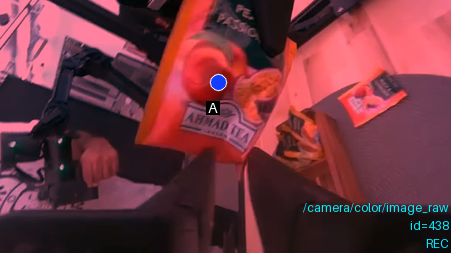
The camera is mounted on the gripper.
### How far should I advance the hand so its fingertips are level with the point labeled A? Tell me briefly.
Roughly 6 millimetres.

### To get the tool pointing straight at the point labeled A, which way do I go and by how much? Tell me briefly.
It needs 6 millimetres left and 32 millimetres up.

